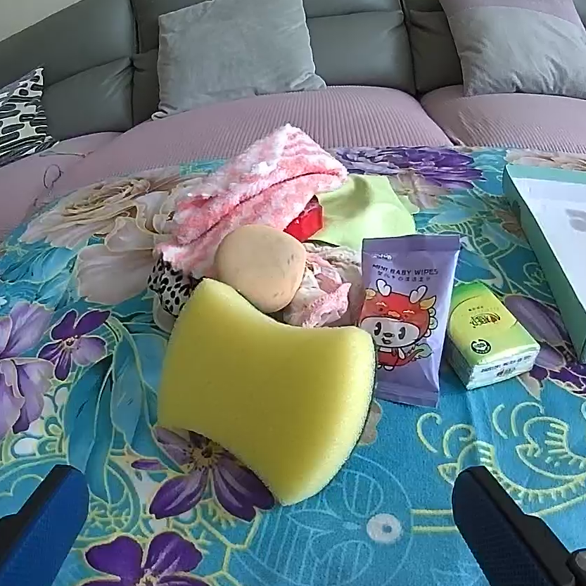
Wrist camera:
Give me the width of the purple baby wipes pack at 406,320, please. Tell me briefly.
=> Best guess: 5.0 cm.
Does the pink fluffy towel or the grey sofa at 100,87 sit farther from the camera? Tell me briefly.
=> Looks like the grey sofa.
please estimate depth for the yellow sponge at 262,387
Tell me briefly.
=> It's roughly 17.8 cm from the lens.
